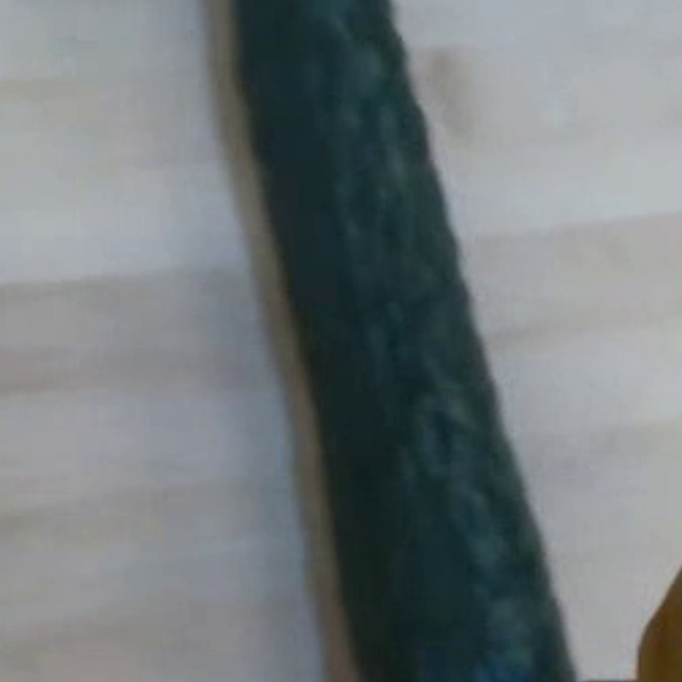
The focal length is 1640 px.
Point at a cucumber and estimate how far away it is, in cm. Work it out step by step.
Pixel: (441, 569)
Edge pixels: (301, 350), (471, 313)
Apparent size = √((471 − 301)² + (350 − 313)²) = 174 px
True size ≈ 3.4 cm
Distance = focal length × true size ÷ apparent size = 1640 × 3.4 ÷ 174 = 32.0 cm
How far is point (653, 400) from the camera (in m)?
0.35
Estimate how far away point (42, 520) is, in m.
0.32
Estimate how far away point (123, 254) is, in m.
0.34
